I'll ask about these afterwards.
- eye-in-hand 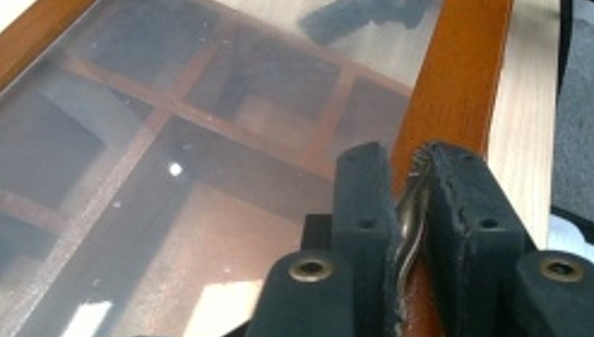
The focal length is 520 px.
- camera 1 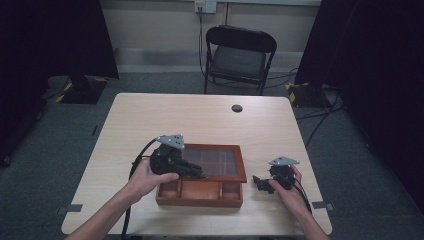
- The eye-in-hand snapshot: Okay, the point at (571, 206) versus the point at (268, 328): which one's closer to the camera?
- Going with the point at (268, 328).
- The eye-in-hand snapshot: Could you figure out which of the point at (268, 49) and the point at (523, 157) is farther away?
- The point at (523, 157) is deeper.
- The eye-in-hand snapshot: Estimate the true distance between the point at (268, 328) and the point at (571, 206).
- ~130.8 cm
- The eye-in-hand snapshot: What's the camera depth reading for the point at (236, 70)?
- The point at (236, 70) sits about 21.4 cm away.
